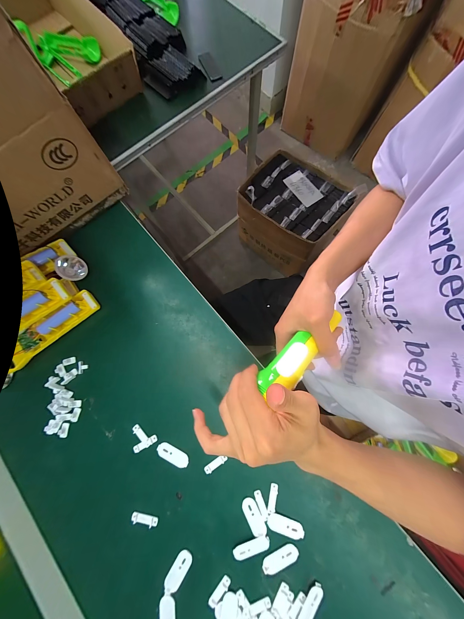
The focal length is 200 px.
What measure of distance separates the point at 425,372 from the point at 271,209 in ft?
2.57

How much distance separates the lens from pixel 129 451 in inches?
11.93

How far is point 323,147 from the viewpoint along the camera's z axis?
1.30m

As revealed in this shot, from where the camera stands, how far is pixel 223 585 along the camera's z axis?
0.27 metres

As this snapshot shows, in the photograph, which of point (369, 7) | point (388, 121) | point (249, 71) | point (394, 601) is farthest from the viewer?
point (388, 121)

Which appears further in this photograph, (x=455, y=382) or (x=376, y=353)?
(x=376, y=353)

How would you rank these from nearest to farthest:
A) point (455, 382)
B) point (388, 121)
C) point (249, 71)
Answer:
1. point (455, 382)
2. point (249, 71)
3. point (388, 121)

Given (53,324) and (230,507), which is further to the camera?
(53,324)

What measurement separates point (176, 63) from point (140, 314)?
0.59m

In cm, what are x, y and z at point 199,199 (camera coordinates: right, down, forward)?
(-22.1, -74.2, 134.7)

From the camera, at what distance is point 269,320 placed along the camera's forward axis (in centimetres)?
49.9

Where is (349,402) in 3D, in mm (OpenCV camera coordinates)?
(208, 164, 354)

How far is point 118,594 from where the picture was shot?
0.874ft

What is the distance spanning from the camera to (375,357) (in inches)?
10.17

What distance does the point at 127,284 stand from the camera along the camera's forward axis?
0.36 m

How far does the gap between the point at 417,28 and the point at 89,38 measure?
4.077 feet

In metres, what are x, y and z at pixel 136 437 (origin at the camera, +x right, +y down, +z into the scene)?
(-0.147, 0.197, 0.307)

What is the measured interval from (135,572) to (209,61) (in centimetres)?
100.6

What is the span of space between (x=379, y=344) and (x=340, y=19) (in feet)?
4.59

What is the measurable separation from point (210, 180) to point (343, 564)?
1644mm

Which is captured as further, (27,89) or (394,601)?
(394,601)

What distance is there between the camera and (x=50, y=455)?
0.31m

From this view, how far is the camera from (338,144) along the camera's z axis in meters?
1.26
